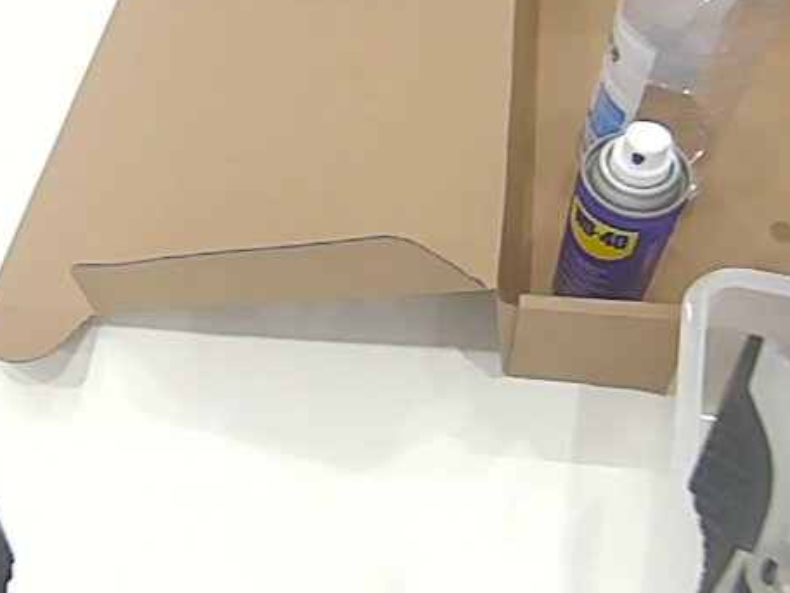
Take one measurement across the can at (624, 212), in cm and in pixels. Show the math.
Actual size ≈ 4.1 cm
Opposite edges: (572, 200), (677, 225)
Size in pixels = √((677 - 572)² + (225 - 200)²) = 108 px
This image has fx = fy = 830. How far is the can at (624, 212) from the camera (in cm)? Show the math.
Distance = focal length × actual size / size in pixels = 830 × 4.1 / 108 = 31.5 cm
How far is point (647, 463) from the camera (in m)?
0.365
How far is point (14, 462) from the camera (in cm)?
39.7
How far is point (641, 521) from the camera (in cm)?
35.2
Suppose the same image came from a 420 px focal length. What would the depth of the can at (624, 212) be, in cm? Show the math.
Distance = focal length × actual size / size in pixels = 420 × 4.1 / 108 = 15.9 cm
